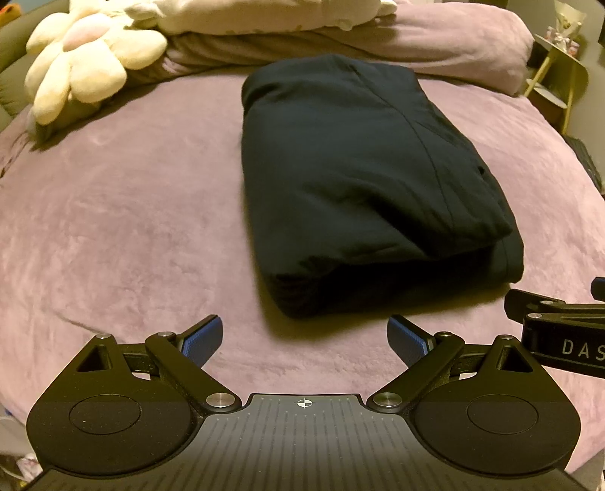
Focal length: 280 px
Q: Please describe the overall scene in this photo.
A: A folded black fabric item lies on a bed with a pinkish cover, and a pale flower-shaped plush item rests at the upper left. A small side table stands at the upper right. The dark jaws of a gripper are visible along the bottom edge.
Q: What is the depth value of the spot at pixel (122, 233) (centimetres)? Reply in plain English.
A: It's 31.9 centimetres away.
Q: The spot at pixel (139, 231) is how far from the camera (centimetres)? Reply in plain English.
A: Estimated at 32.0 centimetres.
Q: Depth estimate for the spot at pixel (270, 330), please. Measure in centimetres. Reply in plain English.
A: I'd say 25.7 centimetres.
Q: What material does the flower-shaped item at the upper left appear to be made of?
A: It appears to be made of soft, plush fabric.
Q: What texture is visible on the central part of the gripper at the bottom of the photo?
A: The central part of the gripper has a ribbed surface with parallel ridges.
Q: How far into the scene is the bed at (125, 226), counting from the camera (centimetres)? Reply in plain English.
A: Close to 32.5 centimetres.
